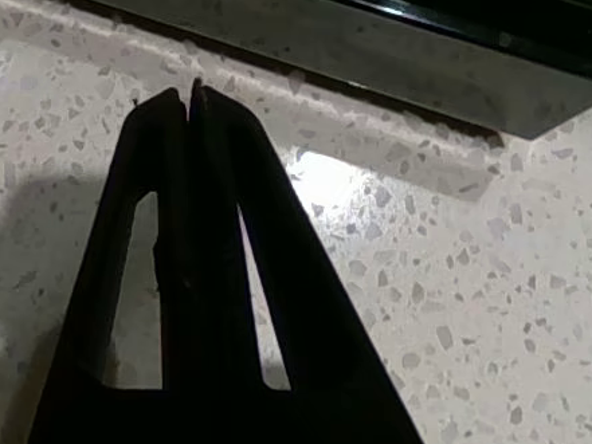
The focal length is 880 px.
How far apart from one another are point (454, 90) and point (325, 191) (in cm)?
4.2

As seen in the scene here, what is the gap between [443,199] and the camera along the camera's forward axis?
0.785 feet

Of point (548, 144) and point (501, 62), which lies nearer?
point (501, 62)

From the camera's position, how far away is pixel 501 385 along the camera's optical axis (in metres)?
0.233

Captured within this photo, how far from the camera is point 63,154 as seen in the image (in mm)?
223

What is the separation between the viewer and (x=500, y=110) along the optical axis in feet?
0.711

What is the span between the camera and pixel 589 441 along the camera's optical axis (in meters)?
0.235

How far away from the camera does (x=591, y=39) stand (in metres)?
0.188

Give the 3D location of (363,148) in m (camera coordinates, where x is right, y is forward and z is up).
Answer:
(0.017, 0.237, 0.020)

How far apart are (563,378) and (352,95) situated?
8.7 centimetres

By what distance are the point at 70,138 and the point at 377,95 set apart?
82 mm

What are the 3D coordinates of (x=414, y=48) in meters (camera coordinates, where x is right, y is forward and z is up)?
(0.024, 0.195, 0.037)

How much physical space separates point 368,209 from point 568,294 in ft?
0.176

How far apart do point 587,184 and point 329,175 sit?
0.067 meters

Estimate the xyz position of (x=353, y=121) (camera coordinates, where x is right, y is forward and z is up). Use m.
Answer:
(0.014, 0.238, 0.027)

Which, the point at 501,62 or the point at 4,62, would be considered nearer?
the point at 501,62

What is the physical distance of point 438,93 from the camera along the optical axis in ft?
0.705

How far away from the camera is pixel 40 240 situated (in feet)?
0.717

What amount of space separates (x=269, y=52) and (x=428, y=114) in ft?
0.162

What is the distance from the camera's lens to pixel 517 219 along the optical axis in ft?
0.794
